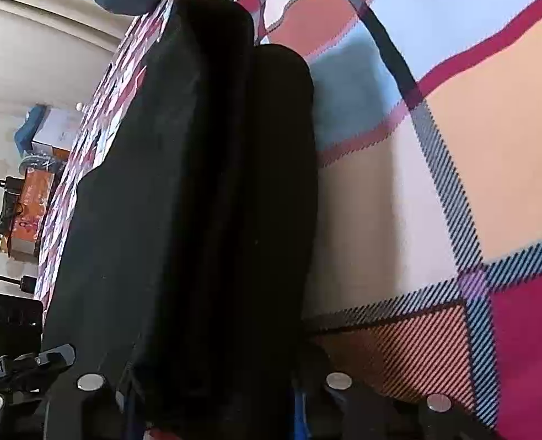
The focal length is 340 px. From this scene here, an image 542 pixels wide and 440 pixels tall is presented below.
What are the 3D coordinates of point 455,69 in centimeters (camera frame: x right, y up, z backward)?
(6.0, 4.7, -8.8)

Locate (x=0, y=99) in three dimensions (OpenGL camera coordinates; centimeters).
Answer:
(-155.9, 75.5, -144.6)

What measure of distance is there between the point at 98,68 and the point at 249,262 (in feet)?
5.661

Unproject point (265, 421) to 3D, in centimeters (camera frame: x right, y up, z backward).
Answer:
(0.0, -5.8, -8.6)

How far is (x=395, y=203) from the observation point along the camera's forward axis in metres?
0.100

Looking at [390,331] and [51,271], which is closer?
[390,331]

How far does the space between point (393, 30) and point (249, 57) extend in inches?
2.32

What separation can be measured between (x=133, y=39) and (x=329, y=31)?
91.8 cm

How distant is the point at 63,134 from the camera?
166.4 centimetres

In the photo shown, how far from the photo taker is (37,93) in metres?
1.465

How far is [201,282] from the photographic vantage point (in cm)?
9.5

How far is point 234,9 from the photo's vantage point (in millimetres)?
125

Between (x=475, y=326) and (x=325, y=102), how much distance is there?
4.15 inches

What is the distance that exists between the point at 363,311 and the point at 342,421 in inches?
1.50

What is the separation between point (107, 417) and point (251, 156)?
0.088 meters

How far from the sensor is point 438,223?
8.6 cm

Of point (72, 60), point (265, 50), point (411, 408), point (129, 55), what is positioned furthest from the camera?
point (72, 60)

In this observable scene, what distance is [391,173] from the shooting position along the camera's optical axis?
10.3 centimetres

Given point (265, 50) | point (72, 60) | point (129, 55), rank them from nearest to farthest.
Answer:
point (265, 50)
point (129, 55)
point (72, 60)

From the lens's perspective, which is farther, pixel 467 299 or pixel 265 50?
pixel 265 50

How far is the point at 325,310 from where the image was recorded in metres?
0.111

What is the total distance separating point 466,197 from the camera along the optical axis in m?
0.080

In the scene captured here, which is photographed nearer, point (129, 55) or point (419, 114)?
point (419, 114)
